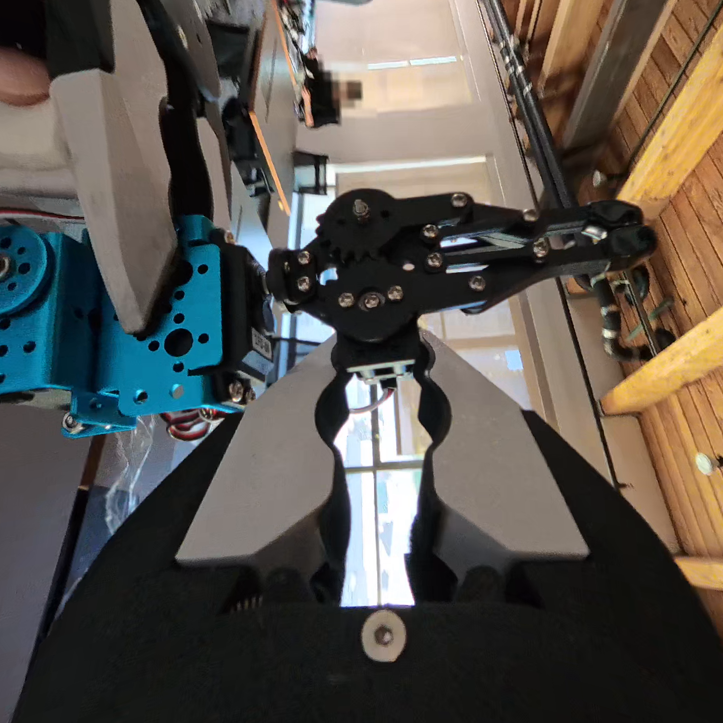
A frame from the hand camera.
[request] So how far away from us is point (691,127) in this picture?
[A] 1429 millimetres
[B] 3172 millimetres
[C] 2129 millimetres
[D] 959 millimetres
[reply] [C] 2129 millimetres
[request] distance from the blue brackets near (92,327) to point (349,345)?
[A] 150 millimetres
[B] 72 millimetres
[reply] [B] 72 millimetres
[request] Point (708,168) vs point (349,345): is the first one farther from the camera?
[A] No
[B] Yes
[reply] [B] Yes
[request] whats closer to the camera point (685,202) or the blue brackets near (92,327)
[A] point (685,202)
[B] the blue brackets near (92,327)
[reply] [B] the blue brackets near (92,327)
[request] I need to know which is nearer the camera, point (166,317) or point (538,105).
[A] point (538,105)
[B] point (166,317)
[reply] [B] point (166,317)
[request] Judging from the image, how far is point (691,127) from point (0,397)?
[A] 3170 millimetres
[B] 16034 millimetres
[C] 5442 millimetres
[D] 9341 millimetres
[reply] [A] 3170 millimetres
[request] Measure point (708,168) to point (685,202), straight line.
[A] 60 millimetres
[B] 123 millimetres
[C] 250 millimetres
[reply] [C] 250 millimetres
